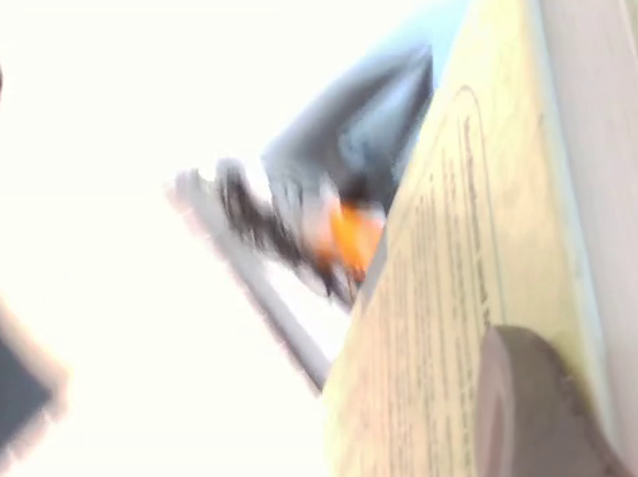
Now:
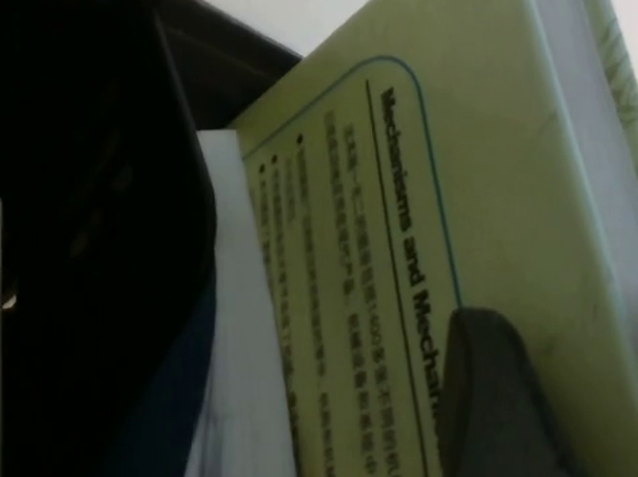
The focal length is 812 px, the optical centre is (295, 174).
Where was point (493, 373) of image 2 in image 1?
on the gripper
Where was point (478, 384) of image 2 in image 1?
on the gripper
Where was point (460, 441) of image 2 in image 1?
on the gripper
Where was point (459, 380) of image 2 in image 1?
on the gripper
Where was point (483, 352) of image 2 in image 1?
on the gripper
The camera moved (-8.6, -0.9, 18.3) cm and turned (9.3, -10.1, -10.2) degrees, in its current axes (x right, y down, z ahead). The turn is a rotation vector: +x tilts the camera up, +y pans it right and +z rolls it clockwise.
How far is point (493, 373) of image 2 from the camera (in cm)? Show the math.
In image 1: it moves with the camera, so can't triangulate
Estimated depth ≈ 9.3 cm
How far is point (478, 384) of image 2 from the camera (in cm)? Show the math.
In image 1: it moves with the camera, so can't triangulate
Estimated depth ≈ 9.0 cm
